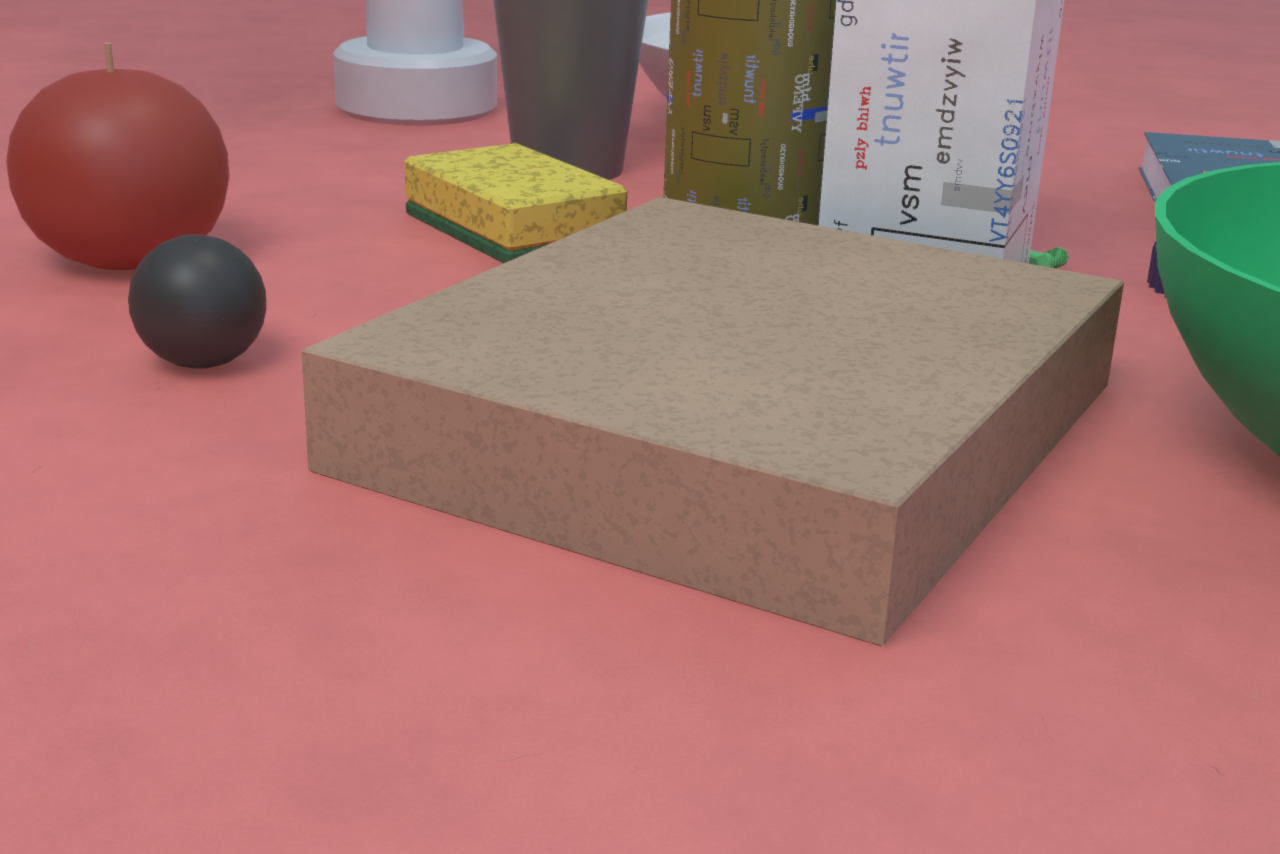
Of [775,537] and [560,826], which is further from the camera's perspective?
[775,537]

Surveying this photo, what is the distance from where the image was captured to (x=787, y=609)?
37.3 centimetres

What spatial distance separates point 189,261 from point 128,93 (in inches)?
4.51

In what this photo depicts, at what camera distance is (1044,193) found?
753 millimetres

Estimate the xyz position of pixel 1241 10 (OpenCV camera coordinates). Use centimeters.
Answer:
(51.6, -35.7, 135.1)

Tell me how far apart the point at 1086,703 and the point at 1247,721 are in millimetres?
34

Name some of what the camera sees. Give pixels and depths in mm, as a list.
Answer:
- sponge (507, 198): 618 mm

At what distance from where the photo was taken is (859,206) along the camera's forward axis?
0.561m

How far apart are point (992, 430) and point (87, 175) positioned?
0.336m

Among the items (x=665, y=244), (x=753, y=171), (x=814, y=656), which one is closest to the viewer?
(x=814, y=656)

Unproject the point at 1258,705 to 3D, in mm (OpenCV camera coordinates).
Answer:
(136, 61, 346)

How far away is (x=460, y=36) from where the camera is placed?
0.860 m

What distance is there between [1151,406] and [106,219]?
0.366m

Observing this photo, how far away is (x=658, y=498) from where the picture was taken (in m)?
0.381

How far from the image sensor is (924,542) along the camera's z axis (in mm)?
373

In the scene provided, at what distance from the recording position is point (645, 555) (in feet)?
1.277

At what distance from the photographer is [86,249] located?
1.883 ft

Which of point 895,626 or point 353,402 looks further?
point 353,402
